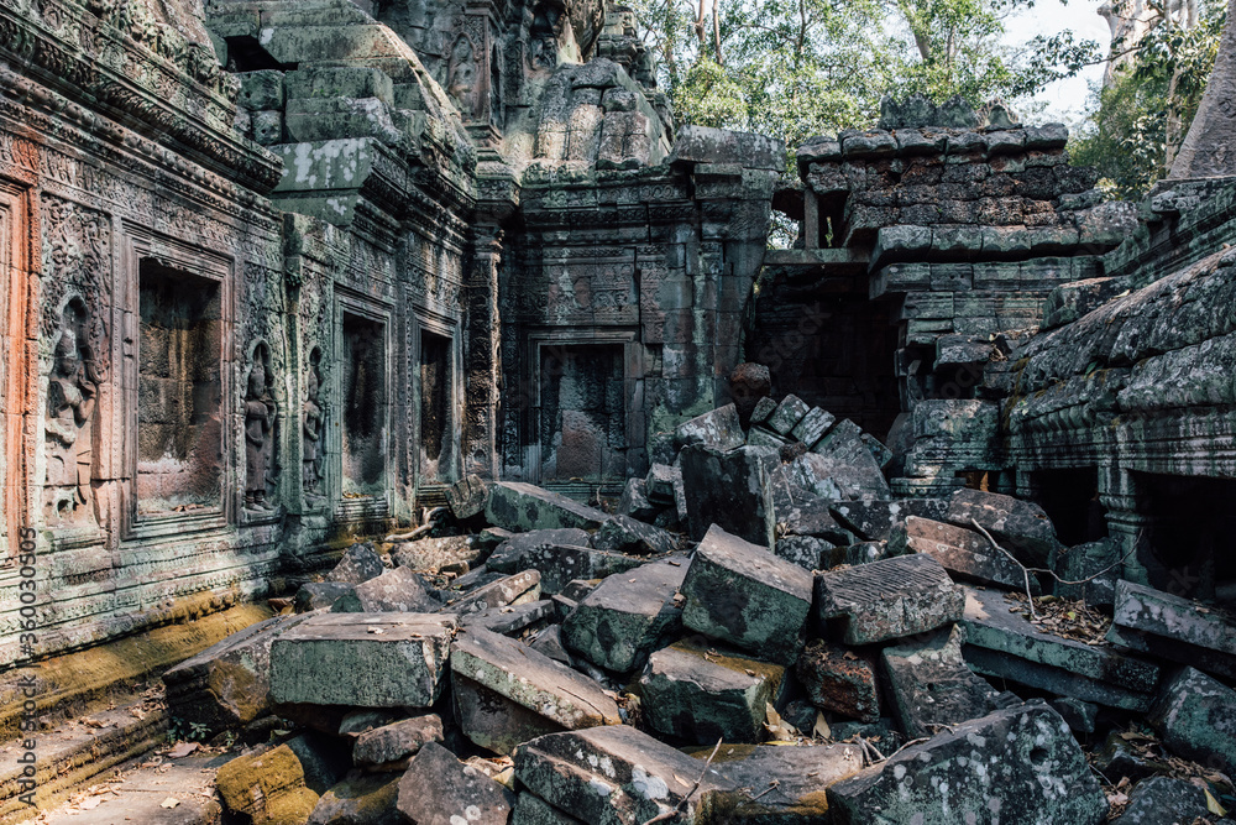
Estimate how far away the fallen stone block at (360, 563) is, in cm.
535.5
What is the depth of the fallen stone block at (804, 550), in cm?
510.9
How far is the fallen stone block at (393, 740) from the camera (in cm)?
313.1
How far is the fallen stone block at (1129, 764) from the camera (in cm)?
312.5
